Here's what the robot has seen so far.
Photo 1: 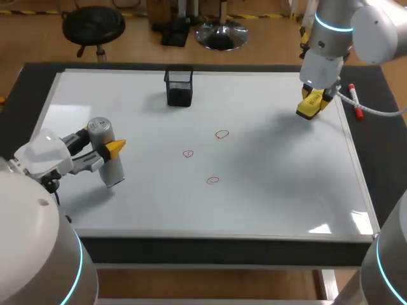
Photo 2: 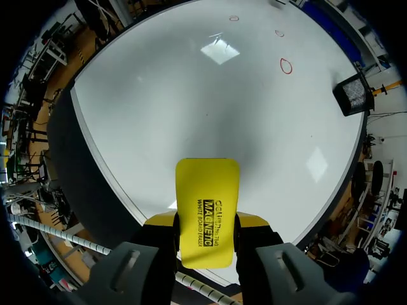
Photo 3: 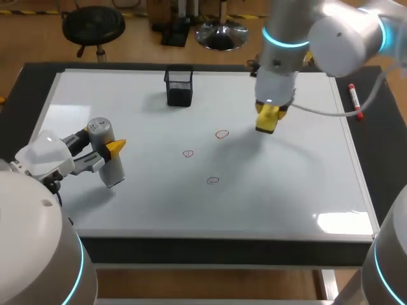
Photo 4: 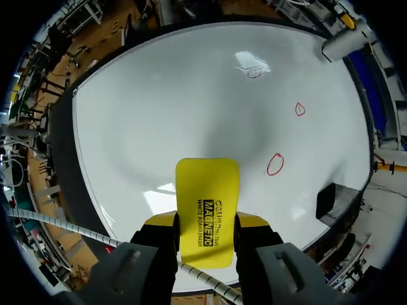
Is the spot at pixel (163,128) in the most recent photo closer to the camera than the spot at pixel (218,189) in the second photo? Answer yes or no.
No
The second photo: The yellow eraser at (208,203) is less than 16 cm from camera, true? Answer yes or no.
Yes
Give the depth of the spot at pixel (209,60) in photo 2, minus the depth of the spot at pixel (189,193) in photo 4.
7.3 cm
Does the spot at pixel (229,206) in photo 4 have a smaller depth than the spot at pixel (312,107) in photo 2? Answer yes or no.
Yes
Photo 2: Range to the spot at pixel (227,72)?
Approx. 17.0 cm
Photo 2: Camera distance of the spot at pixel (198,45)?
Approx. 16.9 cm
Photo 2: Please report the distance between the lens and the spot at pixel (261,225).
Approx. 8.3 cm
